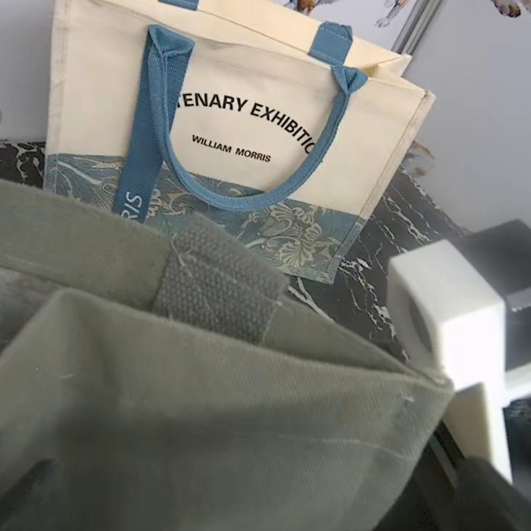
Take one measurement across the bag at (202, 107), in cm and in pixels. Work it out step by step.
True span ≈ 33.5 cm
Edge pixels: (53, 55), (392, 175)
Span in pixels = sqrt((392 - 53)^2 + (175 - 55)^2) = 360 px
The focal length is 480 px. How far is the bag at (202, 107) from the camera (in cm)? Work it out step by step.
Distance from the camera = focal length * true span / span in pixels = 480 * 33.5 / 360 = 44.7 cm
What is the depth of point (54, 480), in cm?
8.7
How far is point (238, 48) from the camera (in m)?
0.400
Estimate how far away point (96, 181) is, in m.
0.473
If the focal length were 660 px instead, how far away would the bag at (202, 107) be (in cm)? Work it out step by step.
Distance from the camera = focal length * true span / span in pixels = 660 * 33.5 / 360 = 61.4 cm
